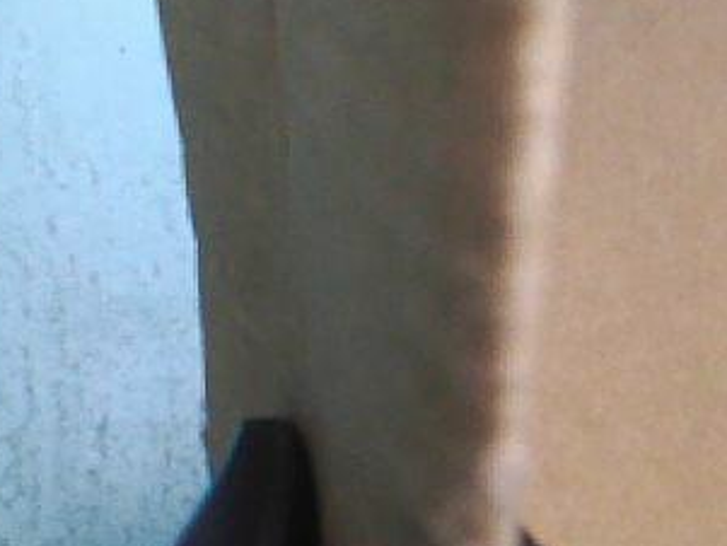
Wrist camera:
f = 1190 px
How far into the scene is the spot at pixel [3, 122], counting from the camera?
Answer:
around 0.403 metres
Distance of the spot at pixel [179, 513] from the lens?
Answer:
around 0.366 metres
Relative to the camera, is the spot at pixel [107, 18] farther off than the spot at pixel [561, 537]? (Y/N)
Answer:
Y
